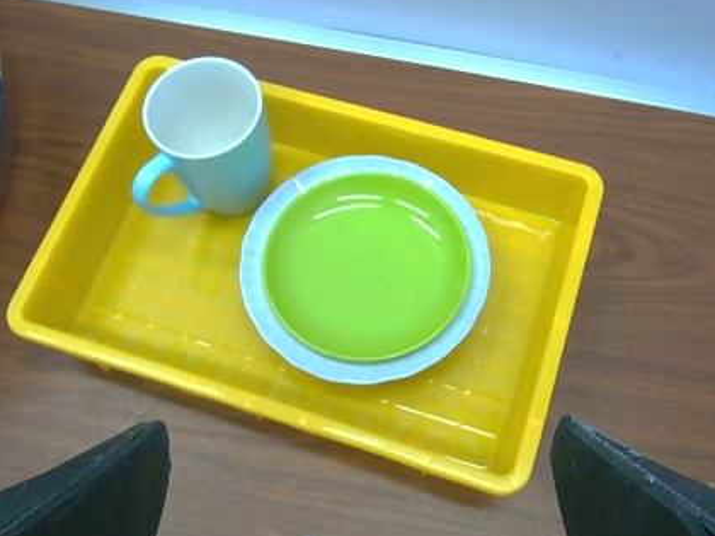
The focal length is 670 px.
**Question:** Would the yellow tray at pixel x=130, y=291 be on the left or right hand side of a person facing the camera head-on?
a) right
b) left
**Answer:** a

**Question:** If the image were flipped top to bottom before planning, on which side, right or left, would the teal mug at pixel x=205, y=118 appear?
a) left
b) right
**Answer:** a

